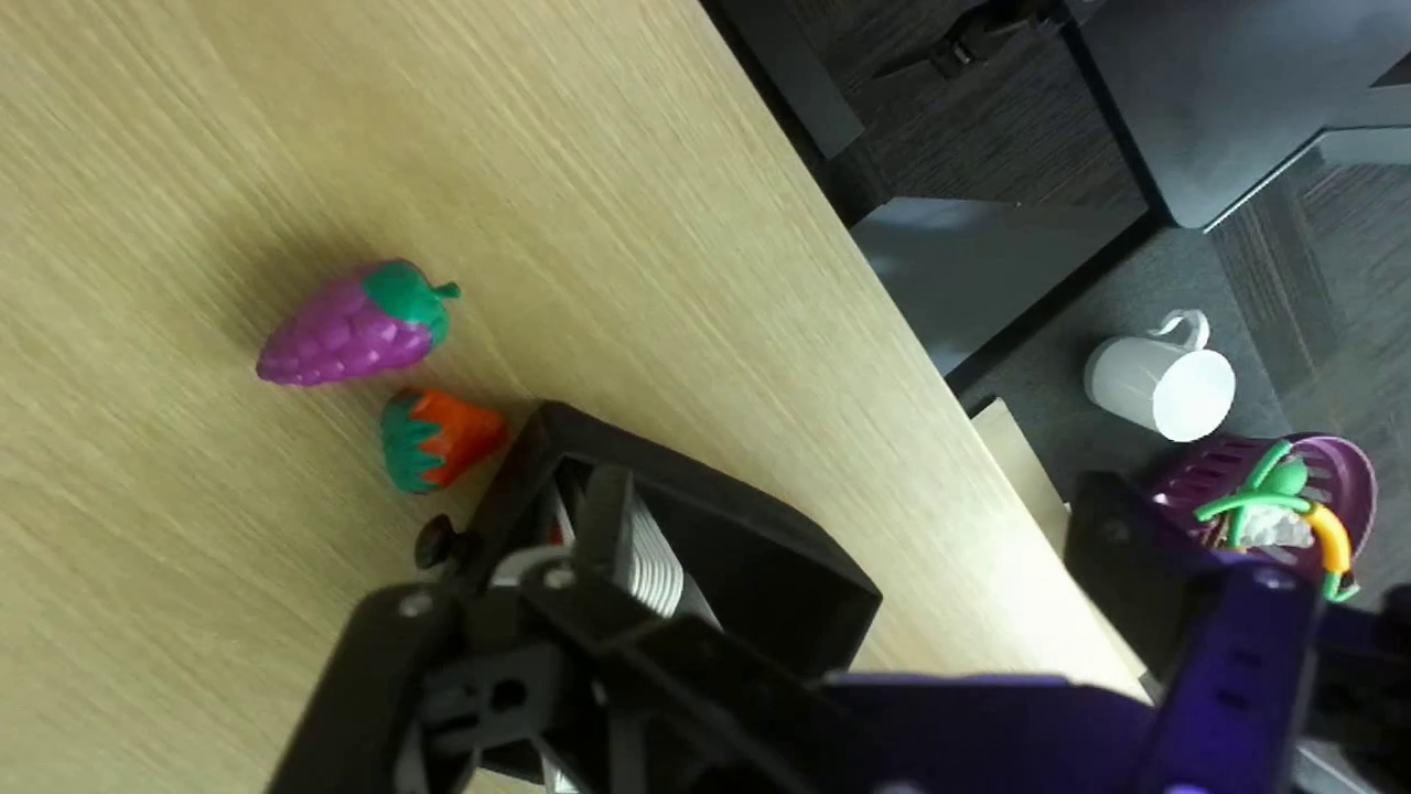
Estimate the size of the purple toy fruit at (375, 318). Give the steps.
Real size ≈ 6.8 cm
Endpoints: (265, 342), (441, 304)
Size in pixels = √((441 − 265)² + (342 − 304)²) = 180 px
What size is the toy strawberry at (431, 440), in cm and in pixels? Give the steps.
Real size ≈ 4.9 cm
Endpoints: (383, 440), (504, 440)
Size in pixels = 504 − 383 = 121 px
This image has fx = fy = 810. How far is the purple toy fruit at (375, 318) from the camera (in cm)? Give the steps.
Distance from the camera = focal length × real size / size in pixels = 810 × 6.8 / 180 = 30.6 cm
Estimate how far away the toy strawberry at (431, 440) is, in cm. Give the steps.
Distance from the camera = focal length × real size / size in pixels = 810 × 4.9 / 121 = 32.8 cm
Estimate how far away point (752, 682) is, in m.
0.087
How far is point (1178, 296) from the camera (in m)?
0.716
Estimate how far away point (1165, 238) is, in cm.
69.8
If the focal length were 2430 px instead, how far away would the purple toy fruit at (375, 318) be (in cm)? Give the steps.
Distance from the camera = focal length × real size / size in pixels = 2430 × 6.8 / 180 = 91.8 cm
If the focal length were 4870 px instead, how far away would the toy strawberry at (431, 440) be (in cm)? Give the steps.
Distance from the camera = focal length × real size / size in pixels = 4870 × 4.9 / 121 = 197.2 cm
